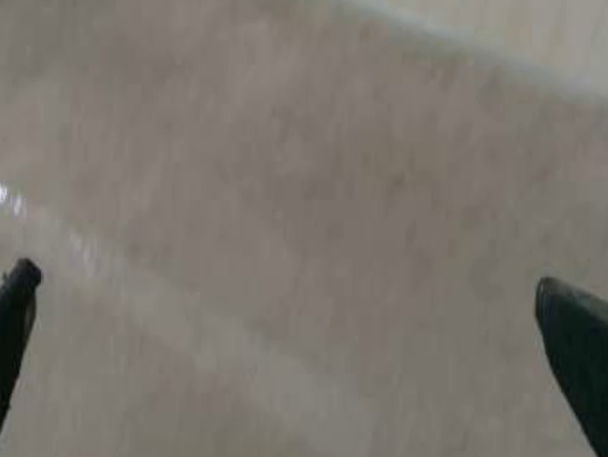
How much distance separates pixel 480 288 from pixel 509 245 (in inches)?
2.14

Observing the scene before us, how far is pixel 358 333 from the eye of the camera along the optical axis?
0.508m

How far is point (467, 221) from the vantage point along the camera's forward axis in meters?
0.591

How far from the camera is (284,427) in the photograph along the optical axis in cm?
45.2

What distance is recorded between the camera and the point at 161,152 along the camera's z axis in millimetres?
622

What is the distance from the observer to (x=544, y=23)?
712 millimetres

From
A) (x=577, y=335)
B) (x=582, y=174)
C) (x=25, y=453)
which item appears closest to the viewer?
(x=577, y=335)

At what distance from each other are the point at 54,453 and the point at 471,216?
1.353ft

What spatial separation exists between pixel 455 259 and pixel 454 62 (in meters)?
0.249

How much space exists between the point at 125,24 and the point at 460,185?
0.438 m

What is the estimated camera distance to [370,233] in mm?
573

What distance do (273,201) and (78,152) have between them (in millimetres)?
214

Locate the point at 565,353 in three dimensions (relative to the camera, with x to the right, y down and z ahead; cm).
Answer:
(4.9, 1.8, 11.6)

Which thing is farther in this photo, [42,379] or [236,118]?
[236,118]

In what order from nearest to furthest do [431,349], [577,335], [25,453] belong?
1. [577,335]
2. [25,453]
3. [431,349]

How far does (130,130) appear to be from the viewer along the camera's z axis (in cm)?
63.9

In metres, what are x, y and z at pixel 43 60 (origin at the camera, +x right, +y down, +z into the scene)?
(-0.316, -0.152, 0.703)

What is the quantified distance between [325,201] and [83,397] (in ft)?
0.890

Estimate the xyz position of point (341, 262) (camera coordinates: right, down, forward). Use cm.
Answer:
(3.3, 2.4, 55.1)

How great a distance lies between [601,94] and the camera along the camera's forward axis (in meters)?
0.715

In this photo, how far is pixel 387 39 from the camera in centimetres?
76.0

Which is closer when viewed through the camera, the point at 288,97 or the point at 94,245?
the point at 94,245

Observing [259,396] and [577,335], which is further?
[259,396]
